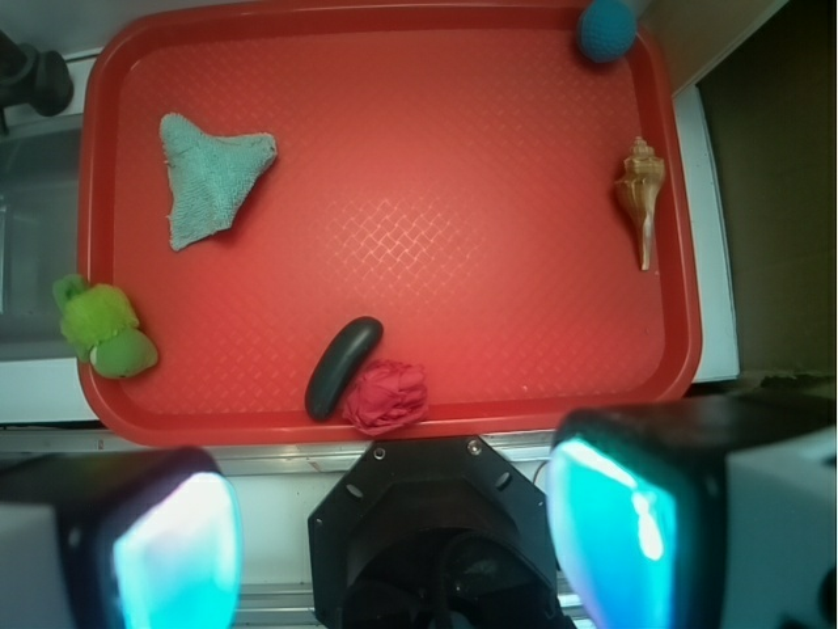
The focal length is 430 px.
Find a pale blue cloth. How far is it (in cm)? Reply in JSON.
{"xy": [207, 177], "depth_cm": 28.7}
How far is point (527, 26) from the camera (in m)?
0.32
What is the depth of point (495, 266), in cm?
30.3
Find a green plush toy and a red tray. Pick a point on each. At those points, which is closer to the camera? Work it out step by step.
Green plush toy: at (105, 329), depth ≈ 26.7 cm
Red tray: at (393, 172), depth ≈ 30.7 cm
Depths: 26.7 < 30.7
Answer: green plush toy
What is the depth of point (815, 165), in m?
0.23
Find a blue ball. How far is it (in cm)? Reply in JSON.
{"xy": [606, 29], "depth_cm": 28.3}
